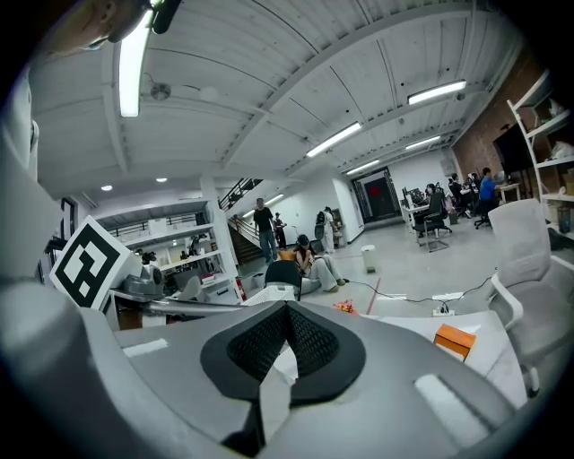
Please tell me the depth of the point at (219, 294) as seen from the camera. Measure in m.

Approximately 1.741 m.

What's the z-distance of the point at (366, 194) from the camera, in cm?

Approximately 523.7 cm.

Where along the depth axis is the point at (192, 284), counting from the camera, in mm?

Approximately 1395 mm.

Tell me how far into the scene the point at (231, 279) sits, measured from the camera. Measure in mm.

Approximately 1986 mm.

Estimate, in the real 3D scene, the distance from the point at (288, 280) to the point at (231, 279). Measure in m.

Approximately 1.356 m.

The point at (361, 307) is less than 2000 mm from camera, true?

Yep.

